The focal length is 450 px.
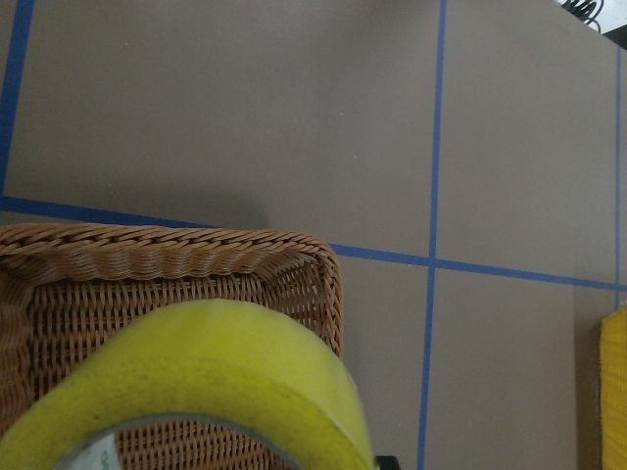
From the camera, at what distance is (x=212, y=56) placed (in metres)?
0.382

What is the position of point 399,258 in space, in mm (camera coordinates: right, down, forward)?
(87, 22, 462)

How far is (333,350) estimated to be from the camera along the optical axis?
35.0 centimetres

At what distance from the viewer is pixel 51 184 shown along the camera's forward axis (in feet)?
1.061

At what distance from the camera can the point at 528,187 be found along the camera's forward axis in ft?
1.827

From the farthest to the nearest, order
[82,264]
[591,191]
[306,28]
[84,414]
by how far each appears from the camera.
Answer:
[591,191] → [306,28] → [82,264] → [84,414]

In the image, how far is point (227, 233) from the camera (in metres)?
0.314

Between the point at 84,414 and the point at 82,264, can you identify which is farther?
the point at 82,264

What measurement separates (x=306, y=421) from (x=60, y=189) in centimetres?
29.1

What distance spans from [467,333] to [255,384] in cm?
43.8

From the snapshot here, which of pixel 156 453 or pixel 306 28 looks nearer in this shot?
pixel 156 453

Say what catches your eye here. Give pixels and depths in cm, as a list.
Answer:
- tape (205, 372): 10.9 cm

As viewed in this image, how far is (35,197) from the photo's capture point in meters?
0.318

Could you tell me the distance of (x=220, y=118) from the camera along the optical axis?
383 millimetres

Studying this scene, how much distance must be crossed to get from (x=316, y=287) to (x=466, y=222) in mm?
231

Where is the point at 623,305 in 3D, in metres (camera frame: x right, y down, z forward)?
(0.437, 0.097, 0.638)

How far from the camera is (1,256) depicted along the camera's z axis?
25.3 centimetres

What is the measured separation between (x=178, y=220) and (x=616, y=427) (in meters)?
0.601
